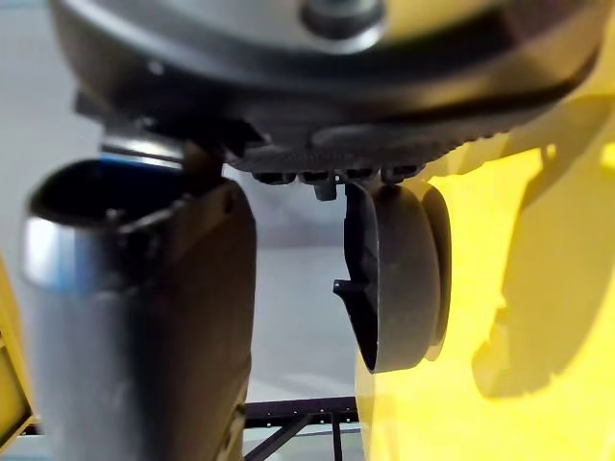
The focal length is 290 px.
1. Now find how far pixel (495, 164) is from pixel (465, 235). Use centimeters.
I get 4.1cm.
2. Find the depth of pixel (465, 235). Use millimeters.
The depth is 155mm.
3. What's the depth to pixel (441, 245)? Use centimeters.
Looks like 18.3cm.
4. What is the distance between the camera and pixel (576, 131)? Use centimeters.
It's roughly 8.9cm from the lens.
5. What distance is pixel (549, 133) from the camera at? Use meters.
About 0.100m from the camera.
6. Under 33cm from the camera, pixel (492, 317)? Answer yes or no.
Yes.
